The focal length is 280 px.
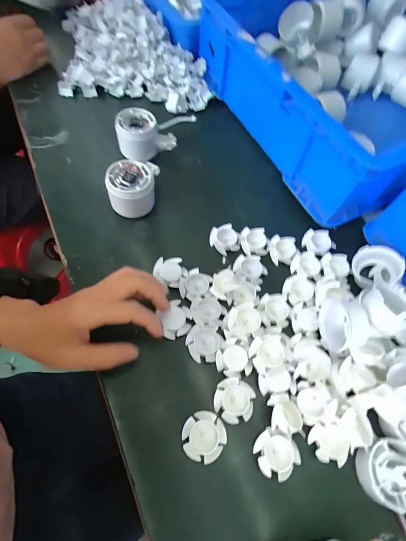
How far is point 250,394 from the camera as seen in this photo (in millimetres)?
287

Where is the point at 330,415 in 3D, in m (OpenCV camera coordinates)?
(0.124, 0.142, 0.278)

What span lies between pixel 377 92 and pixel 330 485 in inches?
25.20

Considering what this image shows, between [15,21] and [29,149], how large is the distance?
0.233m

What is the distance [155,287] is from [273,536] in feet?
0.794

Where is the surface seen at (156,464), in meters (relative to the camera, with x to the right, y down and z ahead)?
(-0.044, 0.185, 0.271)

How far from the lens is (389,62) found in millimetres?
516

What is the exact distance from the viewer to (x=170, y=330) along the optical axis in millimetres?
314

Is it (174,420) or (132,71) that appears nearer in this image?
(174,420)

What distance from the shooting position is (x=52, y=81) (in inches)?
19.33

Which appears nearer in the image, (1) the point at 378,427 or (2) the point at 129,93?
(1) the point at 378,427

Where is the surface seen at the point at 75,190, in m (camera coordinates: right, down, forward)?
(-0.183, -0.115, 0.410)

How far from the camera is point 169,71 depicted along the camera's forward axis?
0.489 meters

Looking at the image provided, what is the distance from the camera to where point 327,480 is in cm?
27.2

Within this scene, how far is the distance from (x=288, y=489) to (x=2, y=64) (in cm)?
74.6

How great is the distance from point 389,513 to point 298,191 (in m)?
0.367

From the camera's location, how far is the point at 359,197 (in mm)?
361

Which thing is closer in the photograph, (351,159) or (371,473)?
(371,473)

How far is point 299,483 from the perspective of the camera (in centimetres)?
26.9

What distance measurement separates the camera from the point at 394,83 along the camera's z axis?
1.703 feet

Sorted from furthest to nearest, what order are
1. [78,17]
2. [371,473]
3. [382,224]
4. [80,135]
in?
[78,17]
[80,135]
[382,224]
[371,473]

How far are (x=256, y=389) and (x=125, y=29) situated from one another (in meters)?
0.604

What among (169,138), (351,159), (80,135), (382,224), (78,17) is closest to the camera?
(351,159)
